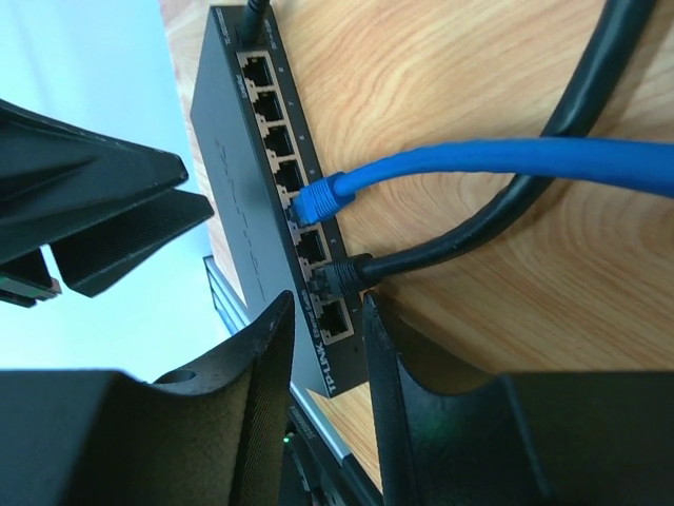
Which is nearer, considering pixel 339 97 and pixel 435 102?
pixel 435 102

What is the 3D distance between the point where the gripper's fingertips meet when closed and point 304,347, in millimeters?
26

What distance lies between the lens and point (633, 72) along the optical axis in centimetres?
6.1

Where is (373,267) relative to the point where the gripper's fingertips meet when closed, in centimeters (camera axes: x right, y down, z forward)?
(1.3, -1.6, -2.8)

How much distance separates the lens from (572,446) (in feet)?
0.101

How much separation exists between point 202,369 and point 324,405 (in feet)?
0.601

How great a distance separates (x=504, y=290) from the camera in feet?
0.314

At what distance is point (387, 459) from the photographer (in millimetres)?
79

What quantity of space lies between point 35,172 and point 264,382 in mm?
138

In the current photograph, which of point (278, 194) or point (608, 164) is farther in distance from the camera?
point (278, 194)

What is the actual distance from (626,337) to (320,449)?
22.4cm

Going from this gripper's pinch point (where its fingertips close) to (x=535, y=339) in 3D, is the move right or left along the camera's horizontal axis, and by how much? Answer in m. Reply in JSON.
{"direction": "right", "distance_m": 0.047}

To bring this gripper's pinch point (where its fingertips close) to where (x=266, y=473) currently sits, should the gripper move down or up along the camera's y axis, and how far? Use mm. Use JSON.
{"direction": "down", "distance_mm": 25}

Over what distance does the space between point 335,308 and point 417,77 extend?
90 mm

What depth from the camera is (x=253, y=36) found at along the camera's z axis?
154 mm

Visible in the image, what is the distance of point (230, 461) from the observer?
60 mm

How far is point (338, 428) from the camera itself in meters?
0.236

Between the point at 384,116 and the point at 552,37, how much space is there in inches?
2.12

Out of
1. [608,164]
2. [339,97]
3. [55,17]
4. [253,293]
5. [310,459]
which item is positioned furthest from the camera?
[55,17]

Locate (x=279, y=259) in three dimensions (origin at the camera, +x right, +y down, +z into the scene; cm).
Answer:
(-2.1, 0.3, 16.3)

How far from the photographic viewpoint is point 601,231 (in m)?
0.072

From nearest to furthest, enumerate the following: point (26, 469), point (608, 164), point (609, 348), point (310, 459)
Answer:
point (26, 469) < point (608, 164) < point (609, 348) < point (310, 459)

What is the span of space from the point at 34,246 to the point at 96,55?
0.331 meters

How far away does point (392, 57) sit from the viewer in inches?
4.32

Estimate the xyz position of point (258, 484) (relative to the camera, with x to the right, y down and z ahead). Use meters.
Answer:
(-0.014, 0.044, 0.077)

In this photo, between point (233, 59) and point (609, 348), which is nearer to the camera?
point (609, 348)

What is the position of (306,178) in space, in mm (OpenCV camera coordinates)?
(-10, -28, 161)
